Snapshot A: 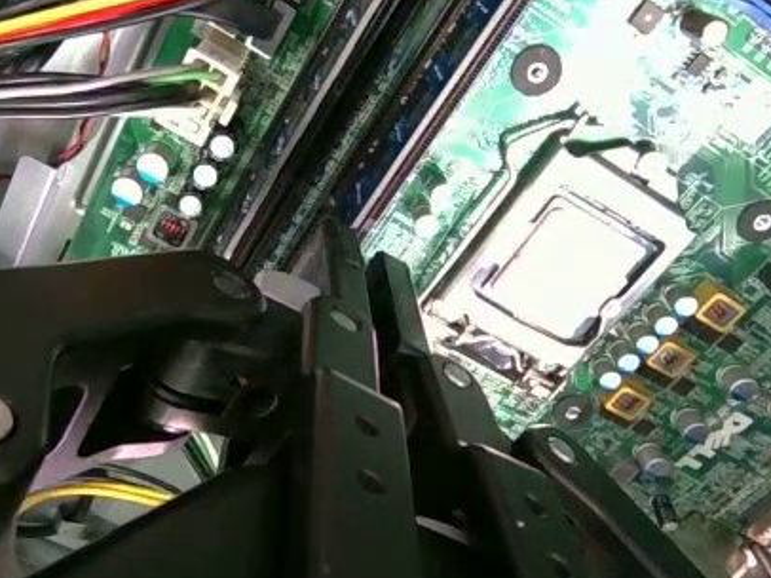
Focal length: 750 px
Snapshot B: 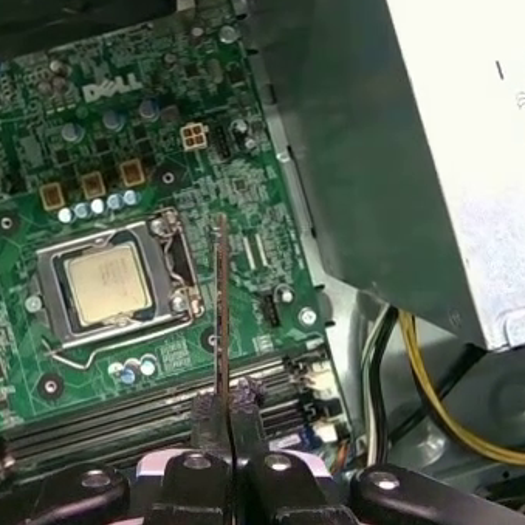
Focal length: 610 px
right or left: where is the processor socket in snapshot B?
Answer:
left
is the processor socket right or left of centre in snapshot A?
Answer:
right
